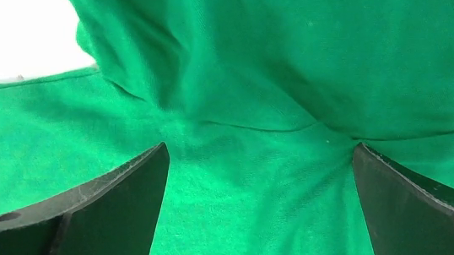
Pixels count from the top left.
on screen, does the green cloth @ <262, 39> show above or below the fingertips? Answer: above
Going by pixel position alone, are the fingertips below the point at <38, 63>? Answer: yes
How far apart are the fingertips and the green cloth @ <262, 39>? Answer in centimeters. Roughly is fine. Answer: 5 centimeters
